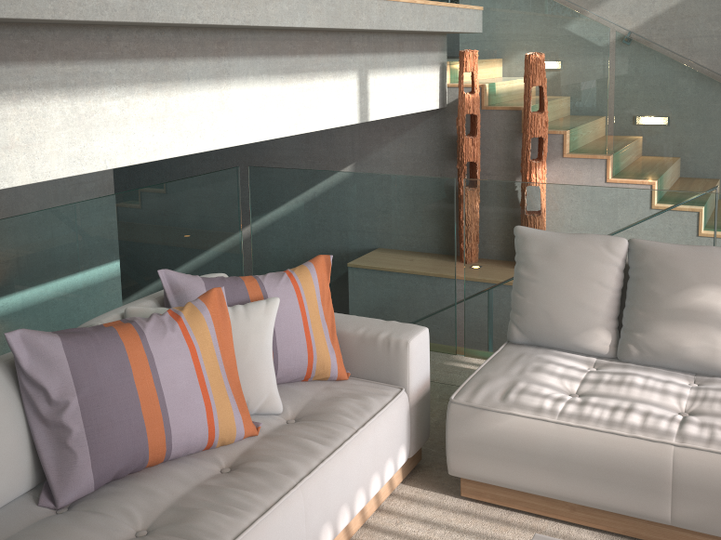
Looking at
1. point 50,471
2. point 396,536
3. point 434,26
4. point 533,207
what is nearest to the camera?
point 50,471

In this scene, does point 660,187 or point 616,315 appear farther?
point 660,187

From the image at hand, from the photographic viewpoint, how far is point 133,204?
164 inches

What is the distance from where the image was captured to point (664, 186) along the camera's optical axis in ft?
19.2

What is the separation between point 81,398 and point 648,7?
601cm

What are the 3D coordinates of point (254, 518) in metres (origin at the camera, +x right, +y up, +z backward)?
(-0.29, -0.67, -2.36)

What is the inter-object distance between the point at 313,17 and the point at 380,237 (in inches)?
50.9

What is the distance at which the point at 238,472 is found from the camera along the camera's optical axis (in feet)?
8.52

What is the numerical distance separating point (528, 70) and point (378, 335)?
10.9 feet

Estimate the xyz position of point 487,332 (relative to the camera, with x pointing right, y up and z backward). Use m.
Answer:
(0.68, -0.33, -4.44)

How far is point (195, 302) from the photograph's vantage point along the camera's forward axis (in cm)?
278

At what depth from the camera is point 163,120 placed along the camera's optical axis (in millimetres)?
3549

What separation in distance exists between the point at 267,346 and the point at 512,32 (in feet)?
13.1

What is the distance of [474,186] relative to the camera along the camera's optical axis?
427 centimetres

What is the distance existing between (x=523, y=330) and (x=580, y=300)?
0.94 ft

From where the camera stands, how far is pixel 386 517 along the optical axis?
3.07 m

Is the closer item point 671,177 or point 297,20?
point 297,20

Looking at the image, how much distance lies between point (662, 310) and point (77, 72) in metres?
2.45

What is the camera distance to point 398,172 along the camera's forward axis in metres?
6.72

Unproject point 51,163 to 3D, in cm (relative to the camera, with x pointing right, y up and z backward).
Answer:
(-114, 40, -306)

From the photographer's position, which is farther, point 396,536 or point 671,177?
point 671,177

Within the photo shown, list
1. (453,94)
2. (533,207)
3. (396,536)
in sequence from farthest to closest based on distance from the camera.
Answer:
1. (453,94)
2. (533,207)
3. (396,536)

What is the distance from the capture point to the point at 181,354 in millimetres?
2631
